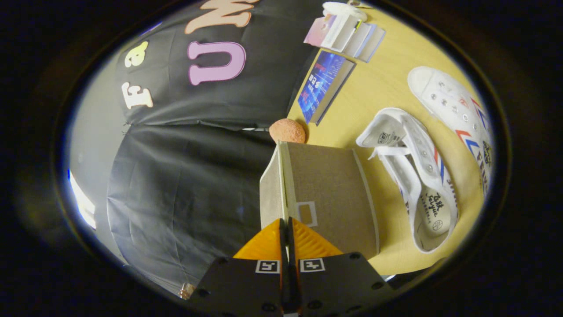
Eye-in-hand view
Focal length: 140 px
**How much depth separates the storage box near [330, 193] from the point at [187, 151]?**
0.509 m

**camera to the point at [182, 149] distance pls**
0.697 m

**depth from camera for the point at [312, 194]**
0.184 m

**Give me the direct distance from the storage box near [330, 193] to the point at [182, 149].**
0.850 m

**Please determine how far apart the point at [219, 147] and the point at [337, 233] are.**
0.788 m

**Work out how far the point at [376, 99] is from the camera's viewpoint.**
0.213 m

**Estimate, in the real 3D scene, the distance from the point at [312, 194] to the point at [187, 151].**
0.811 m

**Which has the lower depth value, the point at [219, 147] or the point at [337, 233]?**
The point at [337, 233]

